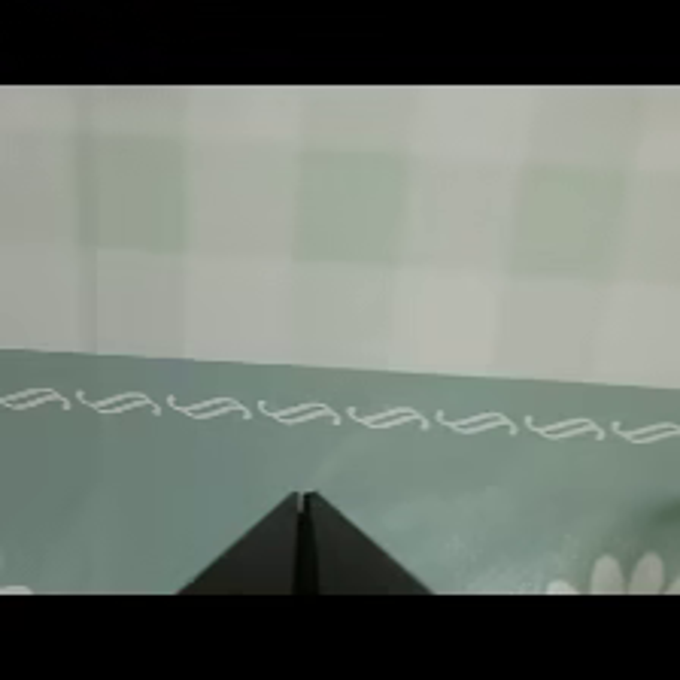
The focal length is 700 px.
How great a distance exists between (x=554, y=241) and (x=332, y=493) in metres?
0.136

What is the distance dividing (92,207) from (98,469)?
4.22 inches

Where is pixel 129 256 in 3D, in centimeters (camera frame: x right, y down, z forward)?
(-6.4, -4.6, 26.6)

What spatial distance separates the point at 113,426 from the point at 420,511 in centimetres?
13.6

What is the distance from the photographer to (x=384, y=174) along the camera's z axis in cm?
26.1

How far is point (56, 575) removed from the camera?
308mm

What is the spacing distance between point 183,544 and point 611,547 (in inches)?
7.53

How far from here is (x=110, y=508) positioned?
29.9cm

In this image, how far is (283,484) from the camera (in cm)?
29.8

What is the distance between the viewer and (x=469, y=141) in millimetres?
259

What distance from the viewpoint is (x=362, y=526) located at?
0.305 metres

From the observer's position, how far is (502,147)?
0.260 m

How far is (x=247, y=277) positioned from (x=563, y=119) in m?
0.131

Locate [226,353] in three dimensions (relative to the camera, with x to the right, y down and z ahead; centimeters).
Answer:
(-2.8, -1.0, 27.8)

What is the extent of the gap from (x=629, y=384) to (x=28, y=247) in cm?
24.7

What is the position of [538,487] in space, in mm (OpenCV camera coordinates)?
(106, 48, 303)

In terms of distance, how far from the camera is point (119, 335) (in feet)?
0.901

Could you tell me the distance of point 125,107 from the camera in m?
0.251
